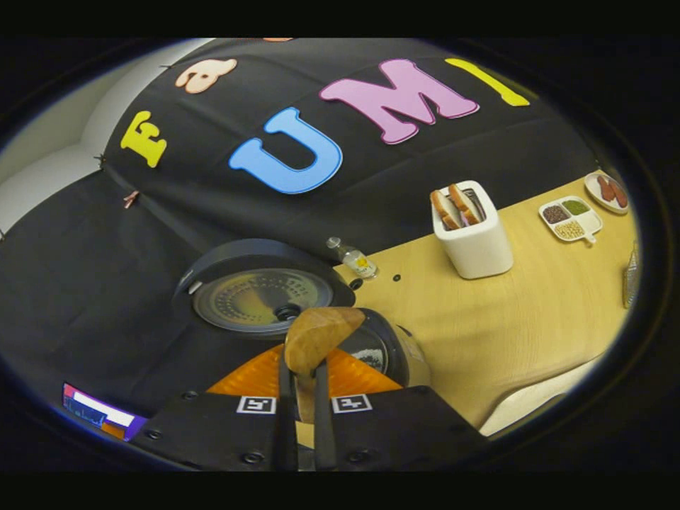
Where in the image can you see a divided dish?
(571,216)

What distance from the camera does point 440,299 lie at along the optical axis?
0.433 m

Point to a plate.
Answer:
(607, 190)

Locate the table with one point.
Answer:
(518,319)

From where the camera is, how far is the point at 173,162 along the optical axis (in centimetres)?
52.4

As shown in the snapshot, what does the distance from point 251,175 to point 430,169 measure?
56.9 centimetres

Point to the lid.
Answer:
(260,290)

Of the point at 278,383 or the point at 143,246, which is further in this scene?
the point at 143,246

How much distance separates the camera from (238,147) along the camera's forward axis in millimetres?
552

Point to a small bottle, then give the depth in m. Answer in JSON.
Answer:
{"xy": [355, 261], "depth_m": 0.609}

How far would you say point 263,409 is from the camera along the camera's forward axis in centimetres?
5.6

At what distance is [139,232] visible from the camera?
585 millimetres

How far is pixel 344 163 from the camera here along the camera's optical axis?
577mm

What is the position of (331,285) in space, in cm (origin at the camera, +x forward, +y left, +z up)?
(28.4, 1.0, -4.6)

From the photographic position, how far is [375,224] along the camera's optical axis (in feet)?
2.340

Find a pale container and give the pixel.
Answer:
(525, 414)

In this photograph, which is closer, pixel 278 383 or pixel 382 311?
pixel 278 383

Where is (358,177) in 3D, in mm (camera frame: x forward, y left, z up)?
(603, -66, 264)

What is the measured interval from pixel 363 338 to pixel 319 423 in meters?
0.241

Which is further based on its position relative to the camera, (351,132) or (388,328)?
(351,132)

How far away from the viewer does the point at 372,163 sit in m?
0.559

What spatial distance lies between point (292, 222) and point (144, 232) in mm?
647
